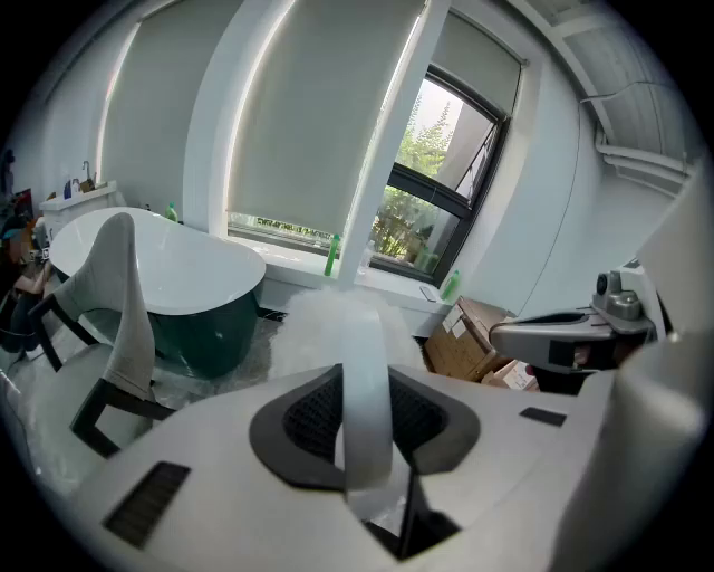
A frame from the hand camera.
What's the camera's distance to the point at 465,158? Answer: 1.061 meters
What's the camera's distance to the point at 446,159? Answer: 1.105 meters
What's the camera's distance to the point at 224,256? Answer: 0.693 meters
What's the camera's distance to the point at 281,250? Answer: 1.029 meters
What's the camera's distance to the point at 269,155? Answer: 0.724 meters
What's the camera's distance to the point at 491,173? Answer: 0.867 meters
